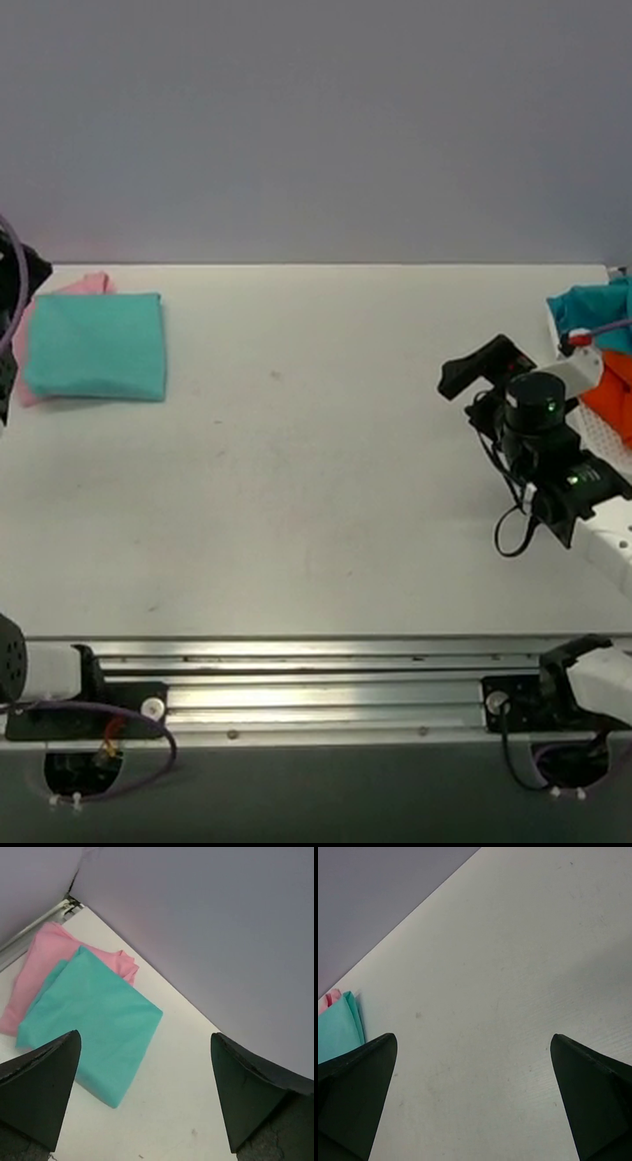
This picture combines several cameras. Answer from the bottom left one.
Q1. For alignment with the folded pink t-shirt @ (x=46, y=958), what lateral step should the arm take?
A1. 191 millimeters left

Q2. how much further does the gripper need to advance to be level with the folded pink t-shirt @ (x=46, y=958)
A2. 267 millimeters

